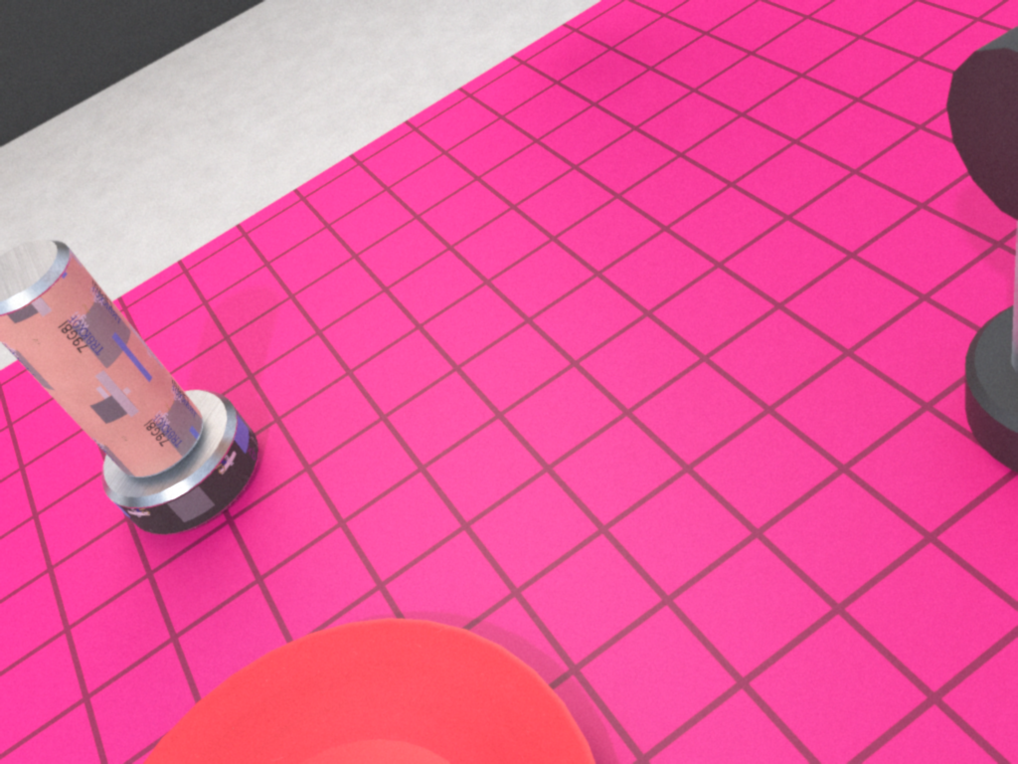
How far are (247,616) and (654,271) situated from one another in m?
0.30

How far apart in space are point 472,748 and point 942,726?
185 millimetres

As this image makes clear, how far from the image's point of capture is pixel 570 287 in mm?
623

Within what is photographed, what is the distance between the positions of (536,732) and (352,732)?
0.09 metres

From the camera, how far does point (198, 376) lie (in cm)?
68.0

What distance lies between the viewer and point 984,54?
13.15 inches

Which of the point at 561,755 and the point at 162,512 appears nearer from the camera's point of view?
the point at 561,755

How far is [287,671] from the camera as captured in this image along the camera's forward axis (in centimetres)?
47.6

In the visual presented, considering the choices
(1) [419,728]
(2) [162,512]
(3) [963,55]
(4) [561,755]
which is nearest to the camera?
(4) [561,755]

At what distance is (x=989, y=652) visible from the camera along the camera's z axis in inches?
15.84

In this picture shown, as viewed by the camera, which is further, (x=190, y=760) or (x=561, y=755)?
(x=190, y=760)

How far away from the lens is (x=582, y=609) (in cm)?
47.2

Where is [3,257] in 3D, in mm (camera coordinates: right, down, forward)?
(-248, -61, 509)

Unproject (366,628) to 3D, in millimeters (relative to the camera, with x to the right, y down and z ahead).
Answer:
(-65, 113, 475)

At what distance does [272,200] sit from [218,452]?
198.4 centimetres

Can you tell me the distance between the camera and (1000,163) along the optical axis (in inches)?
14.02

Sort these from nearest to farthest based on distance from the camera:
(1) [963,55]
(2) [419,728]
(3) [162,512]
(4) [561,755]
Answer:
(4) [561,755], (2) [419,728], (3) [162,512], (1) [963,55]

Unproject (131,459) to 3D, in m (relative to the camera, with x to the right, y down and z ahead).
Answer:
(-0.202, 0.041, 0.556)

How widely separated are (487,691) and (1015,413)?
9.81 inches

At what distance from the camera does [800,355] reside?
0.53m

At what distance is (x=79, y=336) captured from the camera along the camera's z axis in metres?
0.50

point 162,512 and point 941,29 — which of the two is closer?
point 162,512

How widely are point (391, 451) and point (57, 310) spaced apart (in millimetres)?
187
